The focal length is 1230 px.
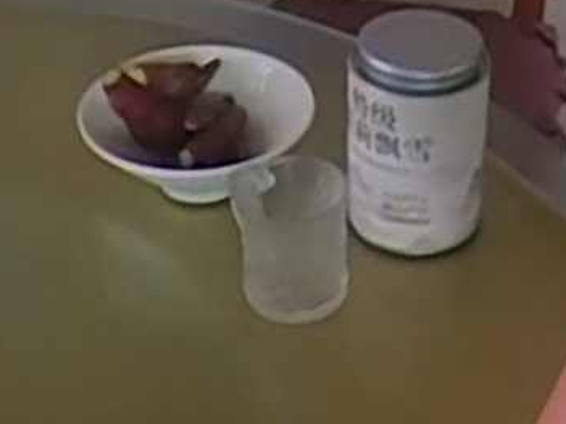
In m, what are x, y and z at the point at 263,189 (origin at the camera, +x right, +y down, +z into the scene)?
(-0.013, -0.016, 0.858)

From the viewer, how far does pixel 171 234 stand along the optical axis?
98.4cm

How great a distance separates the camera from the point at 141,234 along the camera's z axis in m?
0.989

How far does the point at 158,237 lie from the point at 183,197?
0.044 m

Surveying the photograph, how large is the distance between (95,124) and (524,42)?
3.348 feet

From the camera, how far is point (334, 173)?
853 mm

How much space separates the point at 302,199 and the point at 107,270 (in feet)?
0.652

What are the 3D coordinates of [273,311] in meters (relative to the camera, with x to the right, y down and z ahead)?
(-0.006, 0.068, 0.848)

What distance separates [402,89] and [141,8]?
0.453 m

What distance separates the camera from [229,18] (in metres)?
1.193

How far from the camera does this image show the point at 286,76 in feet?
3.288

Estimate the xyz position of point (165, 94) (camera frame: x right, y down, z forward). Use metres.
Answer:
(-0.090, -0.091, 0.959)

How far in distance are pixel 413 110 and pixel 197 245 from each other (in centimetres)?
23.7

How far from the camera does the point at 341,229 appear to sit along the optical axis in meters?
0.840

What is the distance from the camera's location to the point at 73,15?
1203 millimetres

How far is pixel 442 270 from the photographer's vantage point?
91.0 centimetres

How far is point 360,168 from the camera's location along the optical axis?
0.883m
